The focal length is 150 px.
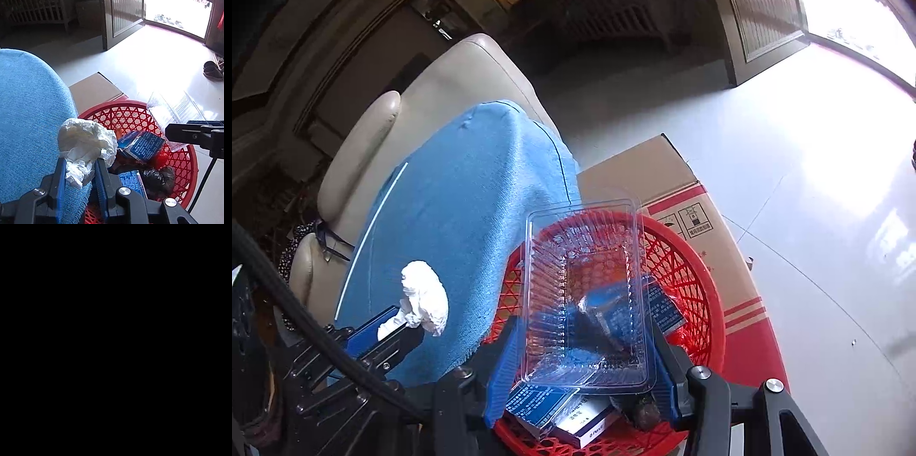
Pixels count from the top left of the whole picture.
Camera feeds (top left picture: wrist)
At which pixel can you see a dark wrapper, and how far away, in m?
[159,179], 0.253 m

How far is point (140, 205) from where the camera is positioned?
0.065 metres

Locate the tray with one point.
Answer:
(173,108)

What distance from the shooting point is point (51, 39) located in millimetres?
1638

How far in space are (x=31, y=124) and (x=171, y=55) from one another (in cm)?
157.6

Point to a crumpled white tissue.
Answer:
(87, 141)

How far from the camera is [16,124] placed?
204mm

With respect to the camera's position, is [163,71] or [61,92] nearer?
[61,92]

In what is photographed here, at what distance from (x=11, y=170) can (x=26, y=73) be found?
208 mm

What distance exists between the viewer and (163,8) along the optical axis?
6.247 ft

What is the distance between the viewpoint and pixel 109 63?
1310mm

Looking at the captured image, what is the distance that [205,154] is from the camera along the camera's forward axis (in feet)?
2.686

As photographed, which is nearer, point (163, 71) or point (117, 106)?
point (117, 106)

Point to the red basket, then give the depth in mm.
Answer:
[181,166], 259 mm

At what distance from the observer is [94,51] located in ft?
4.689

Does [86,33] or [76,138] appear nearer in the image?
[76,138]

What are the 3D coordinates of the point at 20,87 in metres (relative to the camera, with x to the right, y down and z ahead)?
(-0.172, -0.049, 0.254)

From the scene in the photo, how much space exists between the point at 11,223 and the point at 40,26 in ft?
7.619

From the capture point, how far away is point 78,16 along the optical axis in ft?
5.321

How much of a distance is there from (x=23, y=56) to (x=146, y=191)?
0.412 metres

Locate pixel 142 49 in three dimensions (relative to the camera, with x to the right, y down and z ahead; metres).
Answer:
(0.332, -0.634, 1.483)
